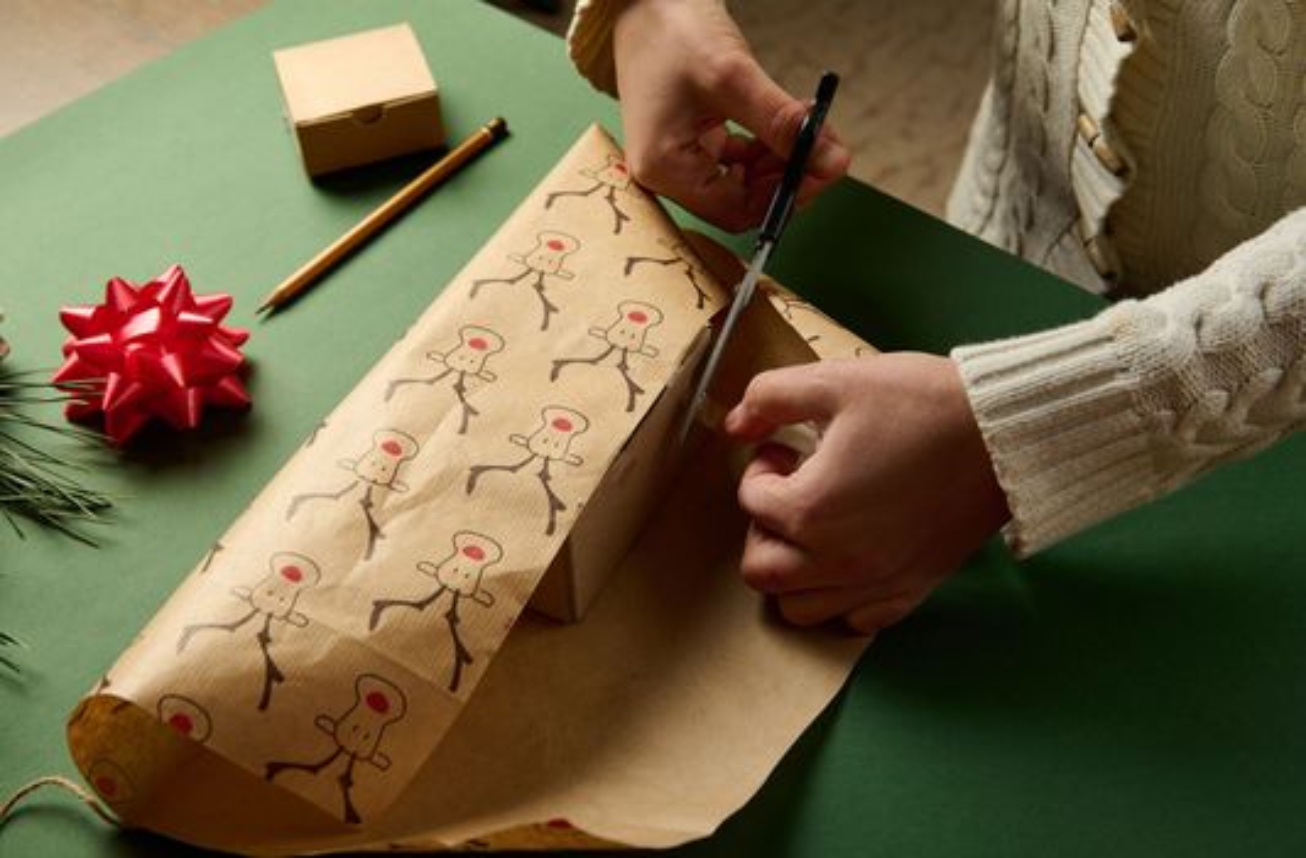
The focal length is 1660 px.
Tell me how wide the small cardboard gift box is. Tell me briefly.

8.1 centimetres, roughly.

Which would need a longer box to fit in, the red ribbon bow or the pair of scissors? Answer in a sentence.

The pair of scissors is the bigger object.

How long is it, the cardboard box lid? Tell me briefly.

Somewhere around 7.8 centimetres.

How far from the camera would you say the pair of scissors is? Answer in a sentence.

The depth is 80.1 centimetres.

